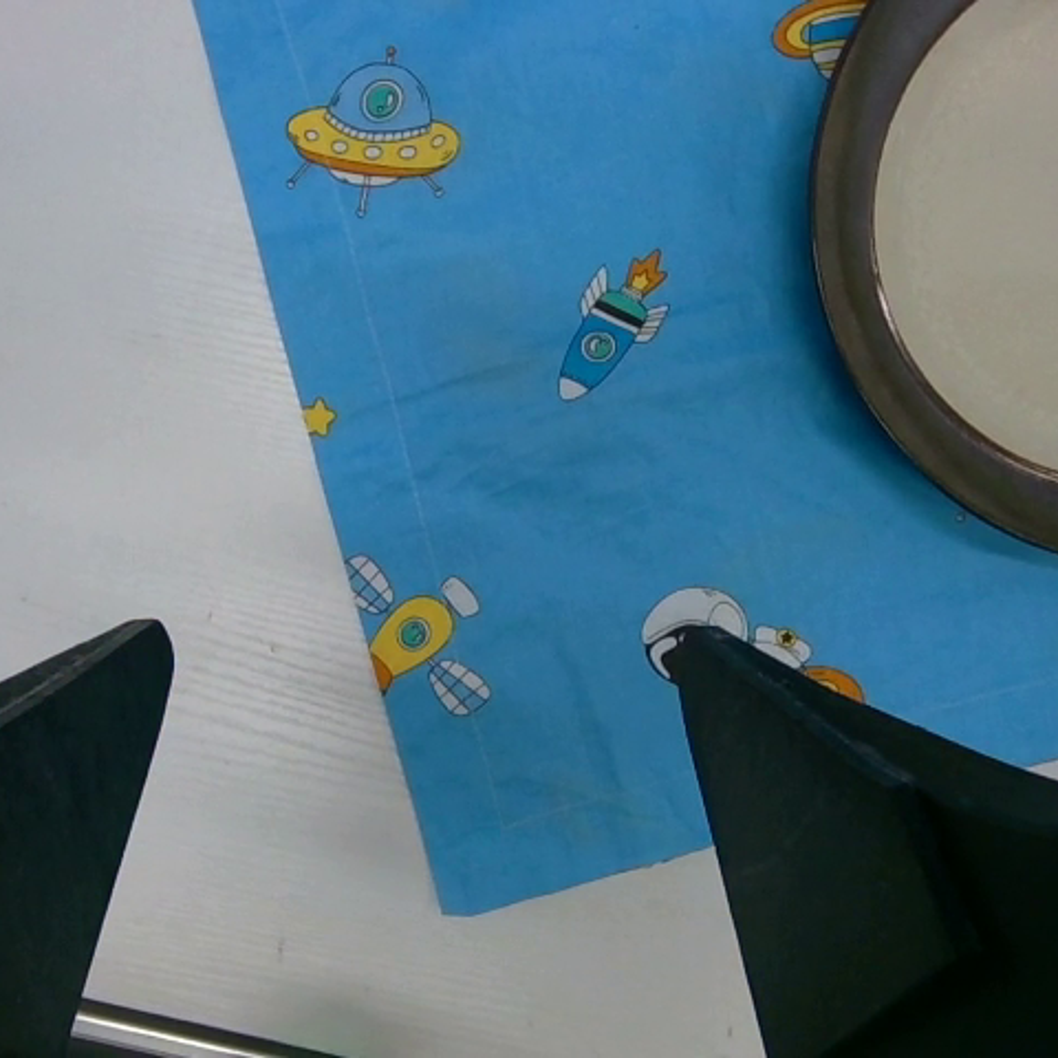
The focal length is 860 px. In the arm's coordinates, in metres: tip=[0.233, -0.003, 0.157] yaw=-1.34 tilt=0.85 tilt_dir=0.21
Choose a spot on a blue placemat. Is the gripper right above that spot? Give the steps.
Blue placemat: at (594, 435)
Where the gripper would land: (428, 576)
Offset right in the image ≈ 0.055 m
Offset up in the image ≈ 0.048 m
Image right, in the arm's axes = (cos(yaw), sin(yaw)) = (cos(-1.34), sin(-1.34)) = (0.229, -0.973)
Image up, in the arm's axes = (-sin(yaw), cos(yaw)) = (0.973, 0.229)
Move = offset right · image right + offset up · image up = 0.055 · (0.229, -0.973) + 0.048 · (0.973, 0.229) = (0.059, -0.043) m
Goal = tip + move = (0.233, -0.003) + (0.059, -0.043) = (0.292, -0.046) m
Distance to move = √(0.059² + (-0.043)²) = 0.073 m
Lined up (within 0.02 m)? 0.073 ≥ 0.02, so no
